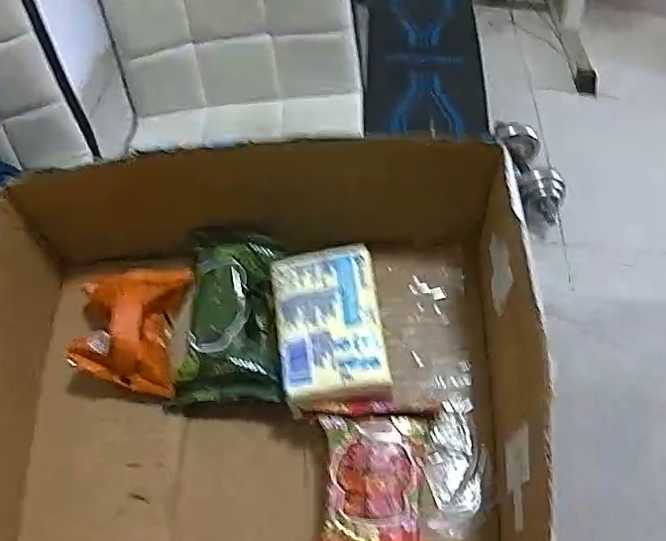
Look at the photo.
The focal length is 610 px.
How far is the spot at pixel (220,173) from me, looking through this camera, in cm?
38.7 cm
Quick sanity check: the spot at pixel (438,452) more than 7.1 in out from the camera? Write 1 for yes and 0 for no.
1
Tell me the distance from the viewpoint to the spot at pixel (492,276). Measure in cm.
38.5 cm
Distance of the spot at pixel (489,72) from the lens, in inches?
68.1 in
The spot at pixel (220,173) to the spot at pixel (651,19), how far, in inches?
87.4 in
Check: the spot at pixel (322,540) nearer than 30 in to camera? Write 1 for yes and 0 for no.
1
